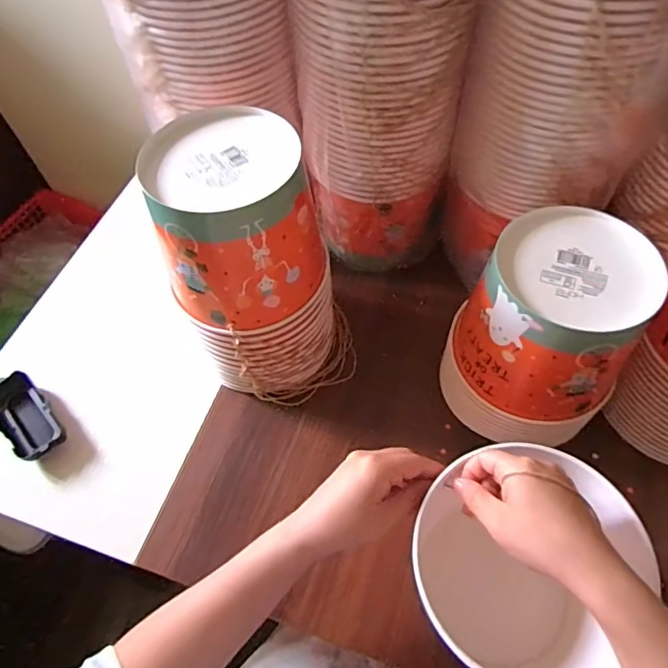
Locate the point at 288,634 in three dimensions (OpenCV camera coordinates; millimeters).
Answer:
(-51, 332, 558)

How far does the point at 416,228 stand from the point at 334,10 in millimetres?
274

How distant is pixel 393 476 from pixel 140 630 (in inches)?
8.91

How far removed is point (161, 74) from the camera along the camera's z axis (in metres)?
0.50

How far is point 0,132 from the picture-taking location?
1043 millimetres

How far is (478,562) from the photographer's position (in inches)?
18.76

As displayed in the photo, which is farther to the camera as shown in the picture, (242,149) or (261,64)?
(261,64)

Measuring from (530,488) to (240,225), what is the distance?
276 mm

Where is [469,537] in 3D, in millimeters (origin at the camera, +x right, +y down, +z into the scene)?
(127, 193, 482)

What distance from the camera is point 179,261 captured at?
0.43m

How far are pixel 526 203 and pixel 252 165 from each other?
269 mm

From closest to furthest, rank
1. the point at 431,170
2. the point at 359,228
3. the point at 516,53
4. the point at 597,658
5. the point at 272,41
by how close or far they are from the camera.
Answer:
the point at 597,658
the point at 516,53
the point at 272,41
the point at 431,170
the point at 359,228

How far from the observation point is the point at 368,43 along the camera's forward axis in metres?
0.42

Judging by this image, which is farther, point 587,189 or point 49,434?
point 49,434

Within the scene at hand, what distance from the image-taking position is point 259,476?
531mm

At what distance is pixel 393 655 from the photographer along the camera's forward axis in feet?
1.46

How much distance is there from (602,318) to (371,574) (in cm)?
30.3

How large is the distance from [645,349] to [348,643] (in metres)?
0.38

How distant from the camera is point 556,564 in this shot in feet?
1.03

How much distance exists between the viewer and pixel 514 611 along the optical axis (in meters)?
0.46

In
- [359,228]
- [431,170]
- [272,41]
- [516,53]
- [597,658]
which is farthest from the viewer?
[359,228]

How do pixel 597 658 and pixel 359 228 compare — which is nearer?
pixel 597 658

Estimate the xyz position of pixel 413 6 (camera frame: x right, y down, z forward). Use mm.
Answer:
(61, -253, 398)
